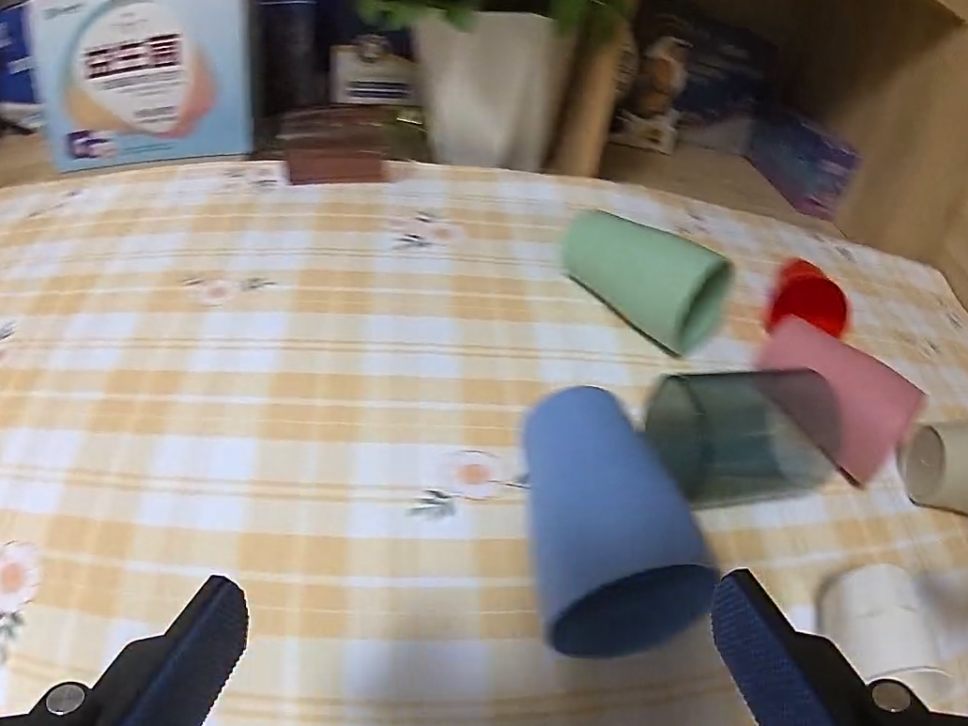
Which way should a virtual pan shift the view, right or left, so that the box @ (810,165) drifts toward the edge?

Left.

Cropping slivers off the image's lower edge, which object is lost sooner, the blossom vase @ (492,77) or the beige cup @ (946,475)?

The beige cup.

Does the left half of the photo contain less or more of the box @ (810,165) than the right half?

Less.

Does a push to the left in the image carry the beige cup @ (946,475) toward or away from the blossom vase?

Toward.

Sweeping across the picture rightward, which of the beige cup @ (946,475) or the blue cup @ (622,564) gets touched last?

The beige cup.

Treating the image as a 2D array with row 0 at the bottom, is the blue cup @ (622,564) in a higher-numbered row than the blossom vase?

No.

